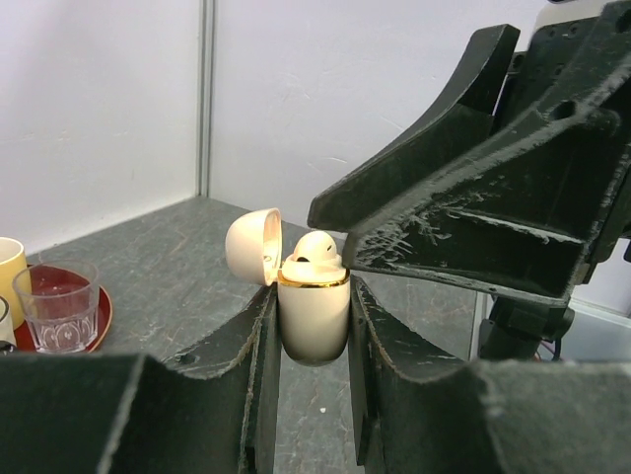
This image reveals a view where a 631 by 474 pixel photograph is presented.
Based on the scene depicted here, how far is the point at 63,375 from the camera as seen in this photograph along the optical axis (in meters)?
0.03

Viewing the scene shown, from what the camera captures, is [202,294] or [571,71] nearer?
[571,71]

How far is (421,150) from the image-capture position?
0.17m

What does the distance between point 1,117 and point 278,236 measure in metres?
0.66

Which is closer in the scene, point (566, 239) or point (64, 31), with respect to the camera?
point (566, 239)

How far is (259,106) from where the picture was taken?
90.7 centimetres

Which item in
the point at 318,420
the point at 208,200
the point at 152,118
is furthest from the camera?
the point at 208,200

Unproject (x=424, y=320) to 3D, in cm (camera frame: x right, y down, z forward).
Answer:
(17.0, 13.4, 63.6)

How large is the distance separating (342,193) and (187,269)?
1.864 ft

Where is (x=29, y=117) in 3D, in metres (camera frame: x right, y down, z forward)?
(-0.464, -0.194, 0.607)

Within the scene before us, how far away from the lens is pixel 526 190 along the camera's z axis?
0.422 feet

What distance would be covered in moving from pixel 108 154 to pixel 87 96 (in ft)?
0.38

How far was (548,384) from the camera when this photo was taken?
32 millimetres

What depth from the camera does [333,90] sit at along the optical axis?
2.707 ft

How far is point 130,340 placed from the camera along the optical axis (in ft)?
1.62

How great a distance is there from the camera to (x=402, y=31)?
28.96 inches

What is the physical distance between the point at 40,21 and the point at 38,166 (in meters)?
0.22

